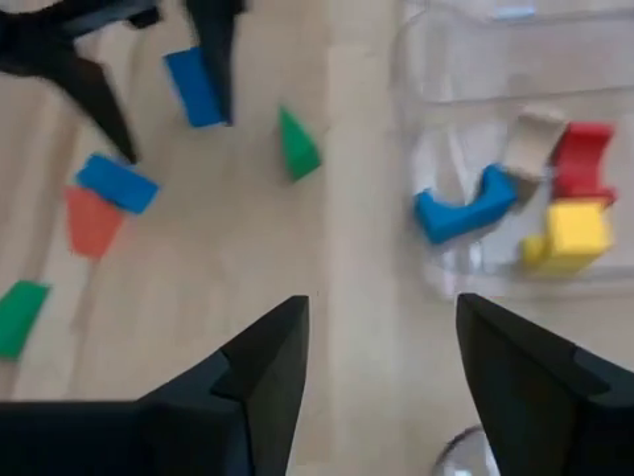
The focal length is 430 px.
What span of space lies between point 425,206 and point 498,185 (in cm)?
5.2

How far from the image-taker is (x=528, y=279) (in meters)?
0.29

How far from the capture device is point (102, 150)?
0.40 m

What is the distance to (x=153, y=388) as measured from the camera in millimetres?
305

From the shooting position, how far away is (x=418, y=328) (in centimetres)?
29.0

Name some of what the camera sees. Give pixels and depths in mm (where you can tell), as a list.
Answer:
- blue block [197,86]
- green wedge [299,143]: 330 mm

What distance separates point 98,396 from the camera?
310mm

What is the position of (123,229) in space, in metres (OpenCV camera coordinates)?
(-0.158, -0.007, 0.360)

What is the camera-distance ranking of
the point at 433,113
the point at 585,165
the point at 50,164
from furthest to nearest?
the point at 50,164, the point at 433,113, the point at 585,165

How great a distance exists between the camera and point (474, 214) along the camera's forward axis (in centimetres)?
28.4

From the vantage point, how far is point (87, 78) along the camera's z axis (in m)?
0.26

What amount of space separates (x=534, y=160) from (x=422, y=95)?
0.368 ft

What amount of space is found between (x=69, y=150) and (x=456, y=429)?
15.58 inches

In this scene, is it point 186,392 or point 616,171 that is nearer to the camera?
point 186,392

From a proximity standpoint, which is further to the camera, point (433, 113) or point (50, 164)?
point (50, 164)

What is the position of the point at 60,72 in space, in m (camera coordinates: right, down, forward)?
(-0.145, -0.094, 0.250)

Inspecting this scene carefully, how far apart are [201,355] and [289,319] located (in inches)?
9.42

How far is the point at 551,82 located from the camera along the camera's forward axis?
1.136ft
